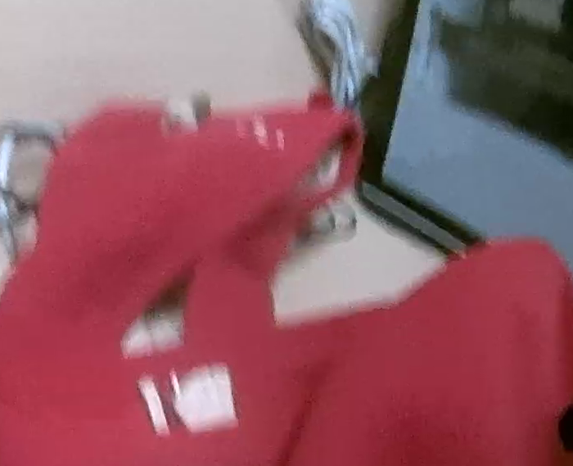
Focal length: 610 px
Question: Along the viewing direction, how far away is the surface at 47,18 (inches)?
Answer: 16.6

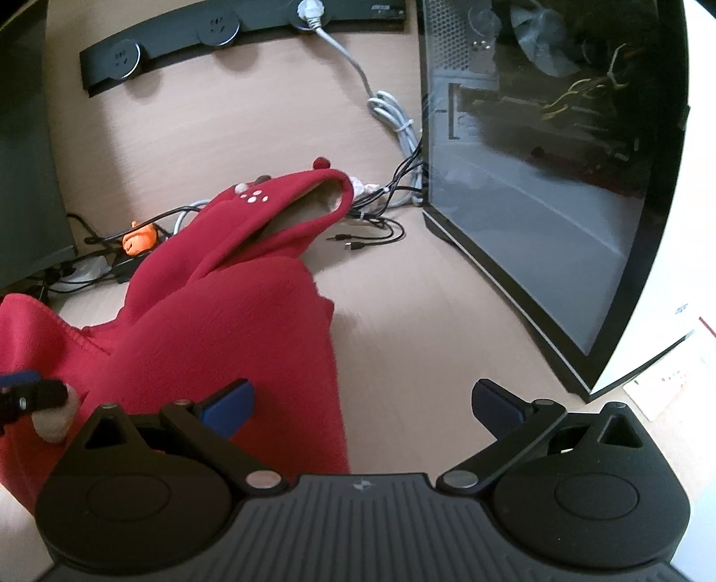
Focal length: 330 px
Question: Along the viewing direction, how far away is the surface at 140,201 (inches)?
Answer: 16.8

